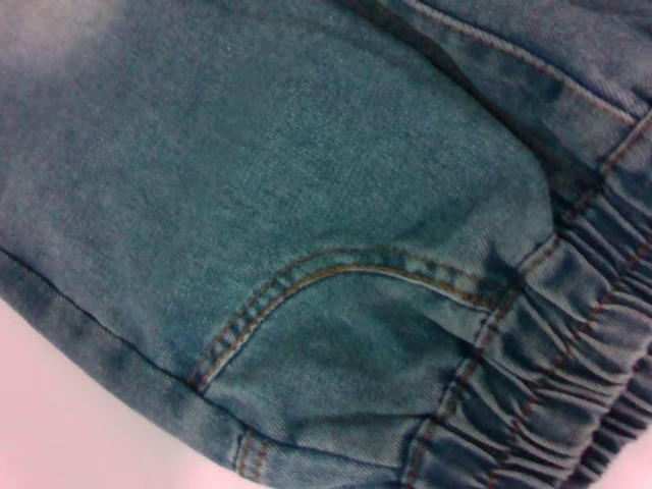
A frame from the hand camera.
Give me the range from the camera to the gathered waistband @ (x=571, y=387). Tell me briefly. The camera is 19 cm from the gathered waistband @ (x=571, y=387).
How far is it from the spot at pixel (x=535, y=253) over to the gathered waistband @ (x=571, y=387)? Tell me briefly. ~4 cm
What's the straight distance from the spot at pixel (x=278, y=354) over to the spot at pixel (x=375, y=93)? Tell me briefly. I'd say 10 cm.
Under 30 cm from the camera, the spot at pixel (x=375, y=93)? Write 1 for yes and 0 for no. 1
Let me know the depth of the spot at pixel (x=536, y=207). Tell me briefly. It's roughly 20 cm from the lens.
At what distance from the camera does the spot at pixel (x=594, y=263) appear? Tell me briefly. Estimated at 20 cm.
Given 50 cm, is the spot at pixel (x=278, y=354) nearer the camera than that? Write 1 for yes and 0 for no. 1
Give me the range from the camera to the spot at pixel (x=381, y=463). Tell me briefly. Maybe 21 cm.
